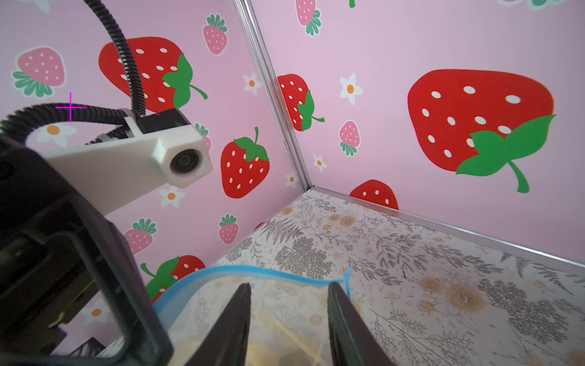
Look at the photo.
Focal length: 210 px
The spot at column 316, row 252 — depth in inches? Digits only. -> 19.1
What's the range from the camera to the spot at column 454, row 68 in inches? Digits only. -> 12.3
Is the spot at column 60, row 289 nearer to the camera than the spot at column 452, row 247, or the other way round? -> spot at column 60, row 289
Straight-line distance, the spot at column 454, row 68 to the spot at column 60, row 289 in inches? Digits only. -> 18.3
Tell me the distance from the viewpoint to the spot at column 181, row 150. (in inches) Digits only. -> 5.3
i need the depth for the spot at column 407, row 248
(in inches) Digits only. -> 15.9
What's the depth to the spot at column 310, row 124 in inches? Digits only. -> 25.1
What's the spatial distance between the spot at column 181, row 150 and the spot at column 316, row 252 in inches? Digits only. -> 16.4
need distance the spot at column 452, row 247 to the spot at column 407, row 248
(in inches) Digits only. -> 2.8
